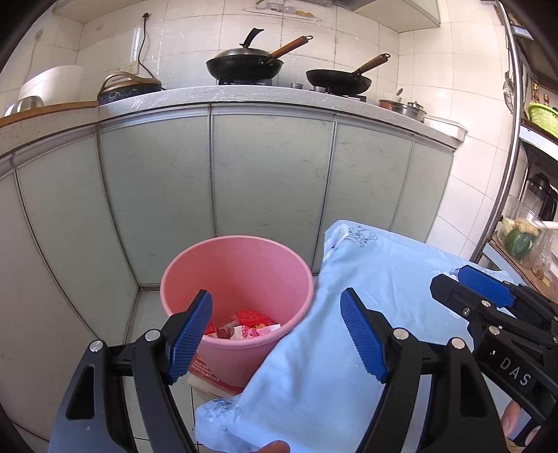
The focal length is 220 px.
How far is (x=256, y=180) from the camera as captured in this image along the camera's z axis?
666mm

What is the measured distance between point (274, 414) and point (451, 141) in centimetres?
122.6

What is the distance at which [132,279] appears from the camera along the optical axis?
0.719m

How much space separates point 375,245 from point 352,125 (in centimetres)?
46.1

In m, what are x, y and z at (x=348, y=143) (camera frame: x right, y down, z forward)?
(0.244, -0.320, 0.664)

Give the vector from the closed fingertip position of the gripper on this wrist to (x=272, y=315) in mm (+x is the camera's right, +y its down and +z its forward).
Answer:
(-11, 134, 309)

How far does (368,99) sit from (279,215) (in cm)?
104.9

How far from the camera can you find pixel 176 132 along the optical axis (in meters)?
0.520

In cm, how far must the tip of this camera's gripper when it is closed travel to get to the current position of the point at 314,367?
13.1

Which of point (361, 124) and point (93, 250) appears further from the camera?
point (361, 124)

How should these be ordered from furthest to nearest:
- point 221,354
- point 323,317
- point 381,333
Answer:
point 323,317, point 221,354, point 381,333

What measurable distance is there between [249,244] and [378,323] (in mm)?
325

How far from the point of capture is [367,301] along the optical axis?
0.287 meters

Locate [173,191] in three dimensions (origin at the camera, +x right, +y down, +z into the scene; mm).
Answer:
(-327, -142, 612)

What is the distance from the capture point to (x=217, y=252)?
1.249 ft

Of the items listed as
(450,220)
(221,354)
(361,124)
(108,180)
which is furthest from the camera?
(450,220)

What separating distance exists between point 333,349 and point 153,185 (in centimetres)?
65.0

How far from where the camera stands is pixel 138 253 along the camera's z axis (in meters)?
0.689

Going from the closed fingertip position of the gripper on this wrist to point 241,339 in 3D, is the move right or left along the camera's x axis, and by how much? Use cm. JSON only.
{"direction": "left", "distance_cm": 3.9}

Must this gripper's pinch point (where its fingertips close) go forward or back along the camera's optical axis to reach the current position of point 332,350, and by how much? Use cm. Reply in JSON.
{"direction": "forward", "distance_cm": 8.8}

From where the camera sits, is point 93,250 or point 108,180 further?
point 108,180

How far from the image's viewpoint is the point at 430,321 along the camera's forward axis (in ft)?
0.818

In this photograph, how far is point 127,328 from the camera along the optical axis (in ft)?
1.973

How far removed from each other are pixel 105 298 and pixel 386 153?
111.3 cm

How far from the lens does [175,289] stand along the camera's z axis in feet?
0.970

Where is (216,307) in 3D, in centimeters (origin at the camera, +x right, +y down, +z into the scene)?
(-12.8, 15.0, 42.2)

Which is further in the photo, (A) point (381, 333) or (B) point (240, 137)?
(B) point (240, 137)
